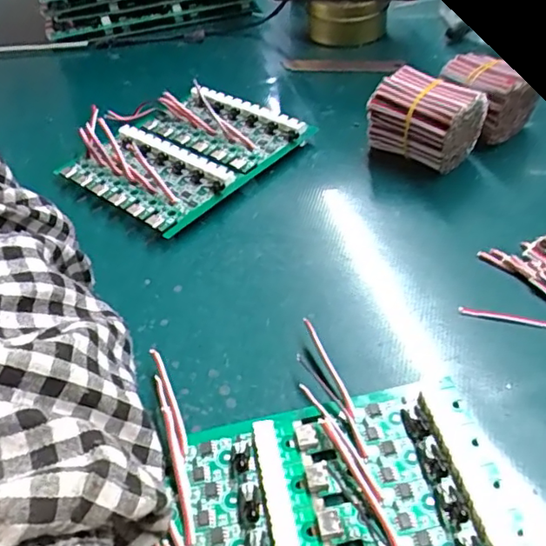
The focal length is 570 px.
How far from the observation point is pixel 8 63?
503 millimetres

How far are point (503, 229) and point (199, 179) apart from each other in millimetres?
161

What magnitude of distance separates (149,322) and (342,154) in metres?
0.156

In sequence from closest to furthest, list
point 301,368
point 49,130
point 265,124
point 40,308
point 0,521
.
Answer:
point 0,521 → point 40,308 → point 301,368 → point 265,124 → point 49,130

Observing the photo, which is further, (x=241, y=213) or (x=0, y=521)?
(x=241, y=213)

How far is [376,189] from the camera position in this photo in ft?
1.033

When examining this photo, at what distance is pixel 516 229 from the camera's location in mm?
275

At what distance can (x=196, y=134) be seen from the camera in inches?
13.91

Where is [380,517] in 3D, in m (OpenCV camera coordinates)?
(0.035, 0.079, 0.183)

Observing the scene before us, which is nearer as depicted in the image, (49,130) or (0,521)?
(0,521)

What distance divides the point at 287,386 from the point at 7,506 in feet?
0.396

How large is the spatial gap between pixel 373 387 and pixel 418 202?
0.383 feet

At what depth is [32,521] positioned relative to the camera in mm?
127

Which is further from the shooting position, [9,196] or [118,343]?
[9,196]

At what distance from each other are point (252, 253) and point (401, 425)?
4.66 inches

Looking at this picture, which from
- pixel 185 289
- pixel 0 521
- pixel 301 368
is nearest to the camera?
pixel 0 521

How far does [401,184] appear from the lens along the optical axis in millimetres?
307

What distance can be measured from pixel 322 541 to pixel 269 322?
0.097 metres

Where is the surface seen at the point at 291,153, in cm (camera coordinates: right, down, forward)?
(1.1, -7.1, 33.7)

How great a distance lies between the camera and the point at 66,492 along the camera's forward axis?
134 millimetres

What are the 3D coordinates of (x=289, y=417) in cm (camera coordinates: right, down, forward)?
(0.6, 5.4, 21.3)

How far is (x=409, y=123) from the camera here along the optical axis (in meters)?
0.298

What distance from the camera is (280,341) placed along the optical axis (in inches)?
9.55
